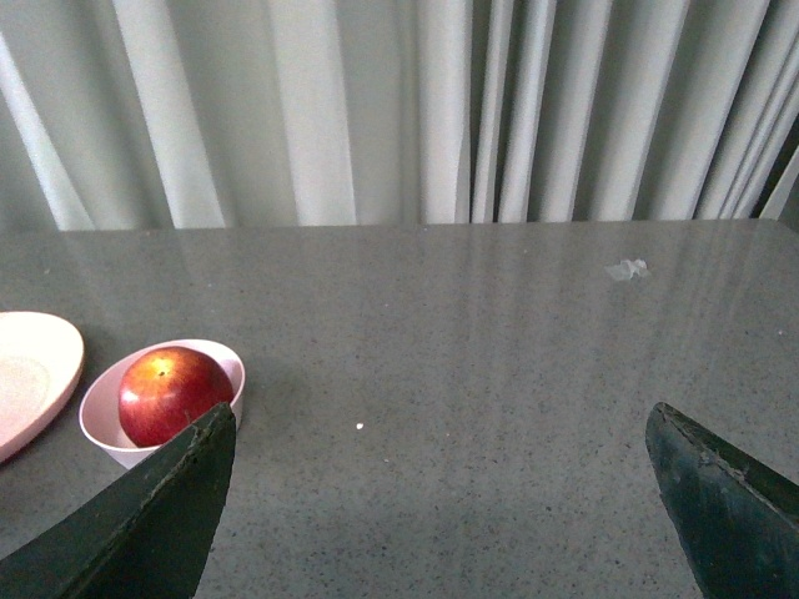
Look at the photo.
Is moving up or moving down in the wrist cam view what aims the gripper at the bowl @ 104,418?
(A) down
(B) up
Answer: A
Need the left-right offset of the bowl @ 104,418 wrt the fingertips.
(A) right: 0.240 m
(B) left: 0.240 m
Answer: B
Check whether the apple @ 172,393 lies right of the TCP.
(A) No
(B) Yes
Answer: A
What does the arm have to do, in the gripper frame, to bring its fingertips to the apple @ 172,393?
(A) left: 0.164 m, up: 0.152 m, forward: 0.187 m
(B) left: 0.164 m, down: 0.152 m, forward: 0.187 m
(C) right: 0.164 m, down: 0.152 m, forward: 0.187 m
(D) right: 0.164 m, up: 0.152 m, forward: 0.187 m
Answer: B
